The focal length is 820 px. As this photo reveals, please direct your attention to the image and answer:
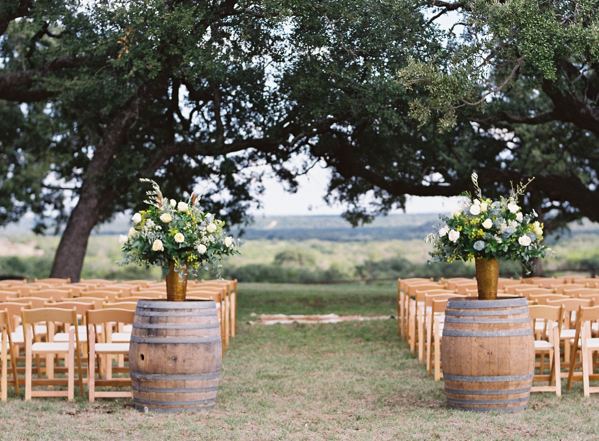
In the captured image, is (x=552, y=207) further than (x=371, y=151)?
Yes

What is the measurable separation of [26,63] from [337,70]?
30.4 feet

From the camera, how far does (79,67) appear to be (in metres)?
20.8

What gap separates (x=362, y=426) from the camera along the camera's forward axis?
6720 mm

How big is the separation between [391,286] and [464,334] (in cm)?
2504

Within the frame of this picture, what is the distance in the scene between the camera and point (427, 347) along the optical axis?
904 centimetres

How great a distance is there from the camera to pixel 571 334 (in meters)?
8.58

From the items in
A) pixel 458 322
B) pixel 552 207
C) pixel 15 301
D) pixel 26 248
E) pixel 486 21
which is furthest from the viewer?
pixel 26 248

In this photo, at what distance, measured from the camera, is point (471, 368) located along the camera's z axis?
7.08 m

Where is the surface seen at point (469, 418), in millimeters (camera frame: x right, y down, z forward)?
(1435, 1671, 6849)

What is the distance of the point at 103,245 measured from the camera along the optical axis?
211ft

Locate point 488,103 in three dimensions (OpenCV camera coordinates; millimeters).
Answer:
(4482, -2778, 19410)

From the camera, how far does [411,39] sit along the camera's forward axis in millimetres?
17369

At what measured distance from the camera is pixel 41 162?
2689cm

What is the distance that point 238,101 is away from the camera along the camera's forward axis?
21.3m

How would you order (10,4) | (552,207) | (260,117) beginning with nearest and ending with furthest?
(10,4)
(260,117)
(552,207)

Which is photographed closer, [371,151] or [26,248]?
[371,151]

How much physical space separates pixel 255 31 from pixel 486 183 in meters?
7.99

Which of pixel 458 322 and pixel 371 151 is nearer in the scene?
pixel 458 322

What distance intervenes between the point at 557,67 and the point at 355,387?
10.8 metres

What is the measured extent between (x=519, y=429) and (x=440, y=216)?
214 cm

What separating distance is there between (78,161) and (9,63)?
4.05 meters

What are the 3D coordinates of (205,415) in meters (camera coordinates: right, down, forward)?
(-0.82, 1.70, 7.17)
